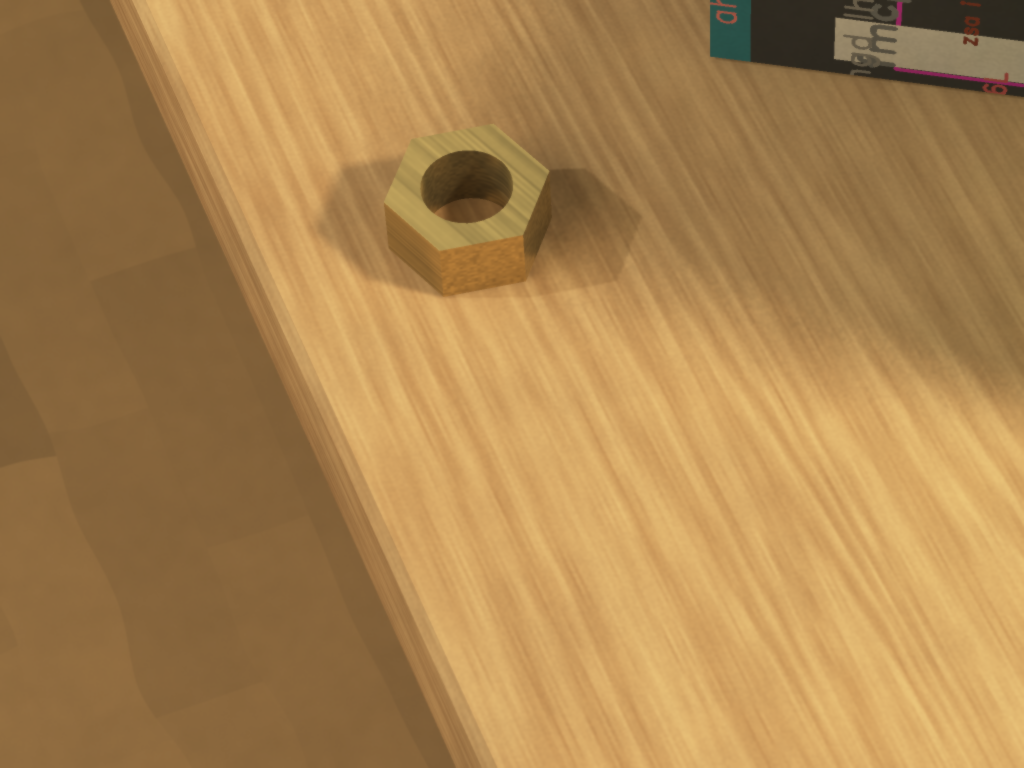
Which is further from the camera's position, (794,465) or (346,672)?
(346,672)

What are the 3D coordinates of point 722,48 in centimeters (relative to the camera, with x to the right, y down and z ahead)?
(3.8, -6.1, 74.9)

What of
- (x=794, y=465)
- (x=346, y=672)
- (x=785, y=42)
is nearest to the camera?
(x=794, y=465)

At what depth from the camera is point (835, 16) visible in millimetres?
735

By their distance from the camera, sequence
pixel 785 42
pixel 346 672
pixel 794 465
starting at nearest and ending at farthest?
pixel 794 465, pixel 785 42, pixel 346 672

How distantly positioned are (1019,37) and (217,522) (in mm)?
863

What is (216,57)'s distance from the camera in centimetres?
75.7

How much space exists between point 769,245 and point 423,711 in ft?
2.62

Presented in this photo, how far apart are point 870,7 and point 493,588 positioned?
0.424 feet

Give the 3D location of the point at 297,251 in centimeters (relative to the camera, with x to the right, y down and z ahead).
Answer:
(-3.8, -2.4, 73.0)

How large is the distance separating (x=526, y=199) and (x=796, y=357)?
0.06m

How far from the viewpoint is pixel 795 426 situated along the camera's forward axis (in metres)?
0.70

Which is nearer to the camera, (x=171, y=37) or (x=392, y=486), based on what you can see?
(x=392, y=486)

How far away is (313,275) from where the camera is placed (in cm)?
72.7

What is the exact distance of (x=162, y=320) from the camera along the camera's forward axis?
161.9 cm

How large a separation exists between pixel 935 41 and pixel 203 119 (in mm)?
133

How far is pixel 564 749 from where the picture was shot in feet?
2.19

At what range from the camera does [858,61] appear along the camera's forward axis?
2.441ft

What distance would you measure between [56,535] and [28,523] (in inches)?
0.49

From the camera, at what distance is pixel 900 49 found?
739 mm

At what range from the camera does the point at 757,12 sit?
2.424ft

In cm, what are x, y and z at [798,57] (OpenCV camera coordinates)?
(5.2, -5.9, 74.7)
